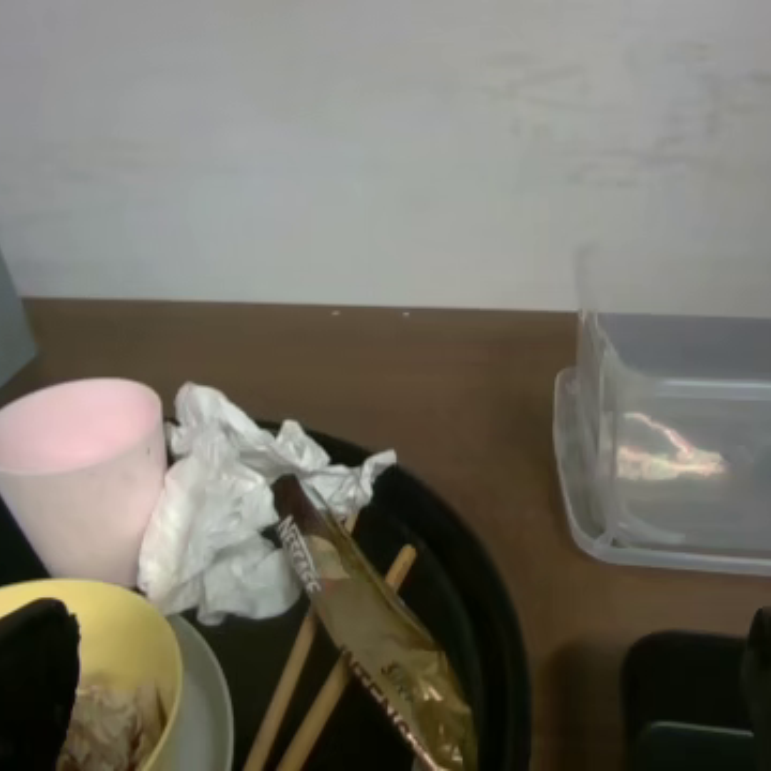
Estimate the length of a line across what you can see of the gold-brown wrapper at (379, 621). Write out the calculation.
True span ≈ 3.1 cm
Endpoints: (343, 650), (402, 604)
Span in the image = √((402 − 343)² + (650 − 604)²) = 75 px
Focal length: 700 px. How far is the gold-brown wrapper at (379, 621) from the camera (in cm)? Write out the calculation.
Depth = focal length × true span ÷ span in the image = 700 × 3.1 ÷ 75 = 28.9 cm
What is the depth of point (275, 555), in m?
0.32
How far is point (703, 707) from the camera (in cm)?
25.8
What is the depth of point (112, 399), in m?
0.33
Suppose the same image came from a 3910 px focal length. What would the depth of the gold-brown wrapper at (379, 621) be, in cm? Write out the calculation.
Depth = focal length × true span ÷ span in the image = 3910 × 3.1 ÷ 75 = 161.6 cm
